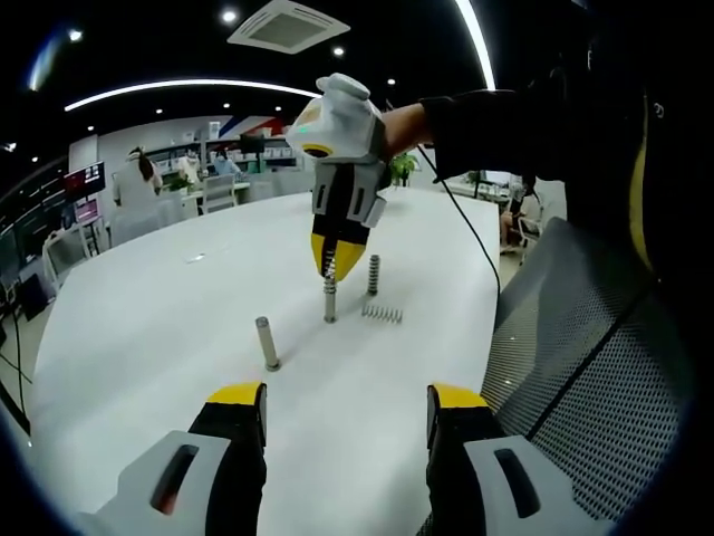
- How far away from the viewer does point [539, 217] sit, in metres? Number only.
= 1.975
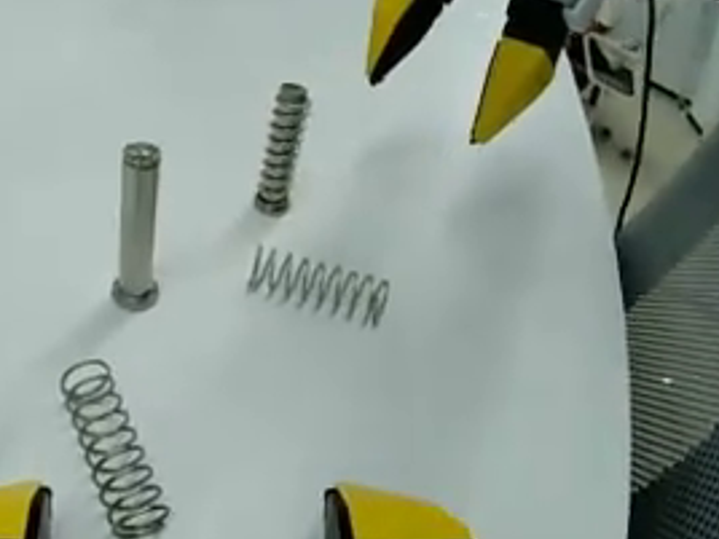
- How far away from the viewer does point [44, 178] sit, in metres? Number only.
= 0.227
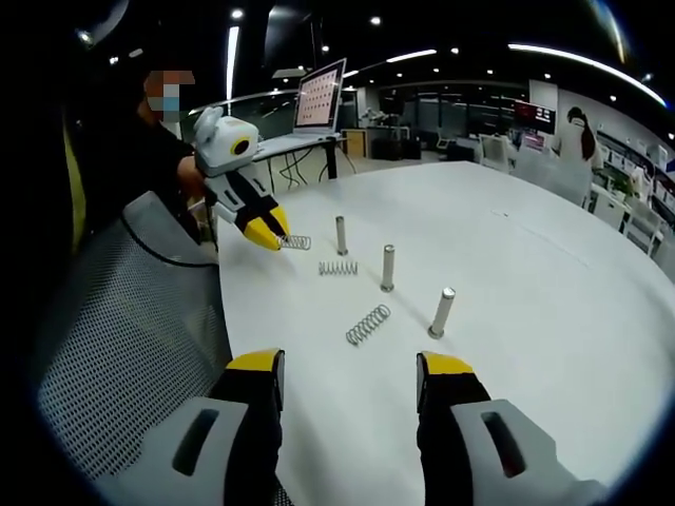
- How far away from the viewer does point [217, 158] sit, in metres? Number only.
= 0.214
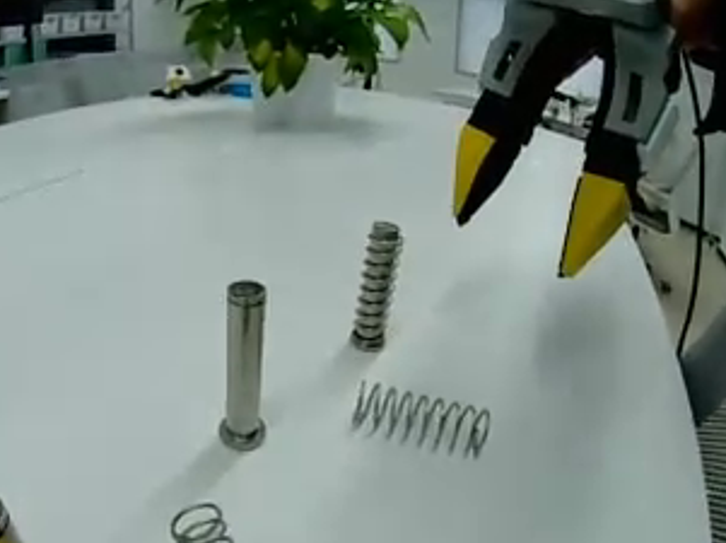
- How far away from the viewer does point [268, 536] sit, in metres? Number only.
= 0.133
